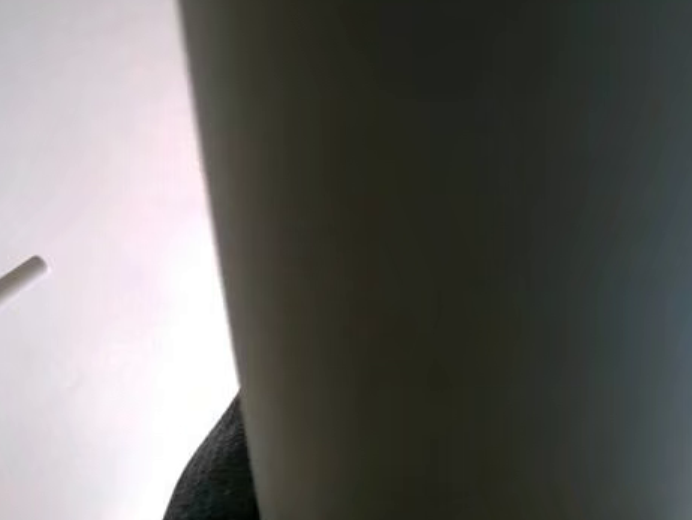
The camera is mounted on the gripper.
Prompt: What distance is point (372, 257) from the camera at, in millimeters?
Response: Seen from the camera, point (372, 257) lies at a depth of 54 mm.

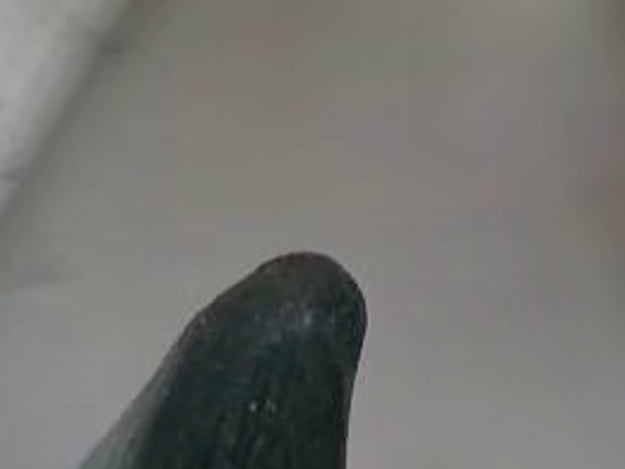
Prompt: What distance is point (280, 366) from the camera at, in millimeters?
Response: Seen from the camera, point (280, 366) lies at a depth of 80 mm.

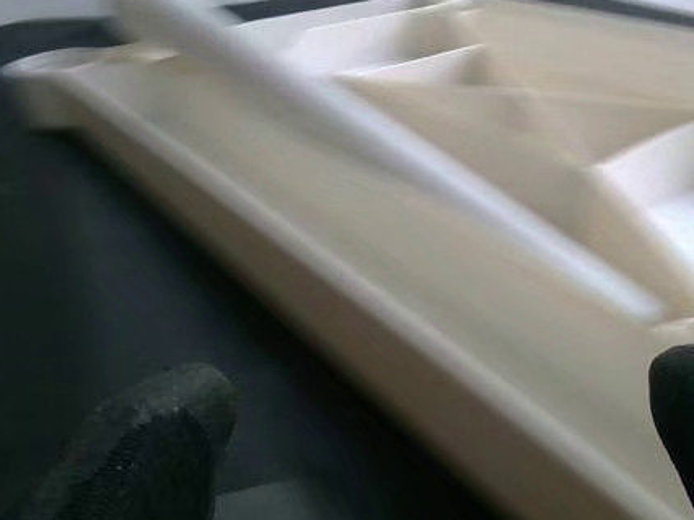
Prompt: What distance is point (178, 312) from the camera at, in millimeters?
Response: Seen from the camera, point (178, 312) lies at a depth of 257 mm.

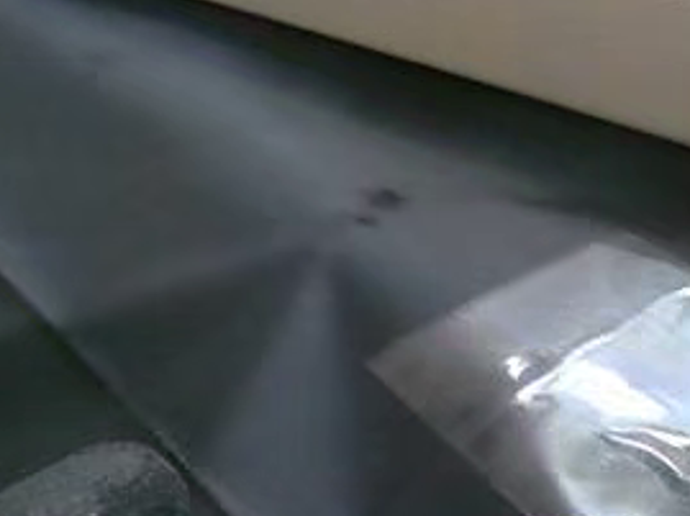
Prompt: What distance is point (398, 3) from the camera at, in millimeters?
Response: Seen from the camera, point (398, 3) lies at a depth of 217 mm.

